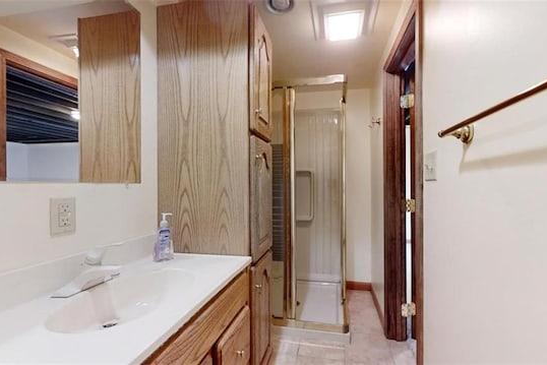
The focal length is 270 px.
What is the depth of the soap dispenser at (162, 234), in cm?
122.9
